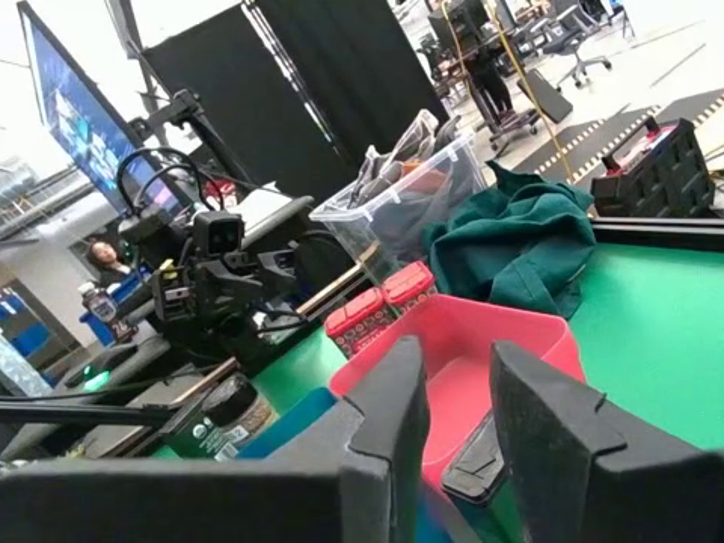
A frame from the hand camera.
[request] Compute the depth of the spot at pixel <293, 326> in camera coordinates. Report lengths in centimetres. Number only.
[reply] 77.5
[request] Compute the depth of the spot at pixel <671, 364> in camera coordinates. Report lengths in centimetres. Number only.
[reply] 29.9
[request] Compute the depth of the spot at pixel <463, 477> in camera coordinates. Report lengths in centimetres. Number only.
[reply] 21.2
[request] Compute the depth of the spot at pixel <86, 36> in camera coordinates. Report lengths in centimetres. Number only.
[reply] 329.2
[request] Compute the depth of the spot at pixel <549, 406> in camera coordinates. Report lengths in centimetres. Number only.
[reply] 6.9
[request] Compute the depth of the spot at pixel <705, 192> in camera coordinates. Report lengths in centimetres. Number only.
[reply] 223.2
[request] Range to the spot at pixel <23, 329>? Report lengths in centimetres. Number only.
[reply] 448.0
[request] How far off is the spot at pixel <23, 329> from the spot at pixel <549, 406>? Report lengths in centimetres. Number only.
[reply] 531.9
